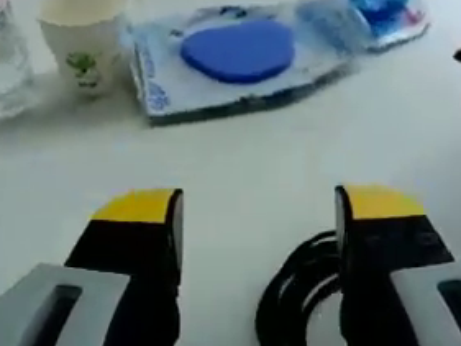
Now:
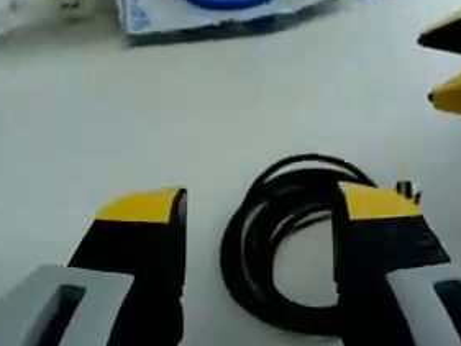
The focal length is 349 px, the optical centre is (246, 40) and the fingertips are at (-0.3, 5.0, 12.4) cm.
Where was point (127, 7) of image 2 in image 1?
[145, 85]
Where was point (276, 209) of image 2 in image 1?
[306, 277]
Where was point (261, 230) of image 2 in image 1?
[294, 298]
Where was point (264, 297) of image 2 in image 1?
out of view
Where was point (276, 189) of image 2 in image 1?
[306, 260]
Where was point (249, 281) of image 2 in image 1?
[284, 345]
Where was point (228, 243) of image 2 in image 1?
[264, 310]
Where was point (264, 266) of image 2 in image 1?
[299, 331]
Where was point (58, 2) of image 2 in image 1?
[75, 81]
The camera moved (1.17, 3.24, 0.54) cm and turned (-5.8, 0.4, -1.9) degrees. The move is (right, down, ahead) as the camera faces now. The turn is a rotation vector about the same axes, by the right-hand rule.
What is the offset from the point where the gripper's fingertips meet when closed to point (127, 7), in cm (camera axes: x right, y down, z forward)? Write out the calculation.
Match in image 1: (145, 85)
Lens distortion: too large to triangulate
Estimated depth ≈ 25.9 cm
Right of the camera ≈ -9.3 cm
Down from the camera ≈ -2.5 cm
Offset = (right, down, depth) - fingertips = (-9.3, -2.5, 25.9) - (-0.3, 5.0, 12.4) = (-9.0, -7.5, 13.5) cm
Between the fingers? no
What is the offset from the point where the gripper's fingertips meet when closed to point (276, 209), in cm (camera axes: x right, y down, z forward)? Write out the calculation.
Match in image 1: (306, 277)
Lens distortion: too large to triangulate
Estimated depth ≈ 18.1 cm
Right of the camera ≈ 1.7 cm
Down from the camera ≈ 9.6 cm
Offset = (right, down, depth) - fingertips = (1.7, 9.6, 18.1) - (-0.3, 5.0, 12.4) = (2.0, 4.6, 5.7) cm
Between the fingers? no
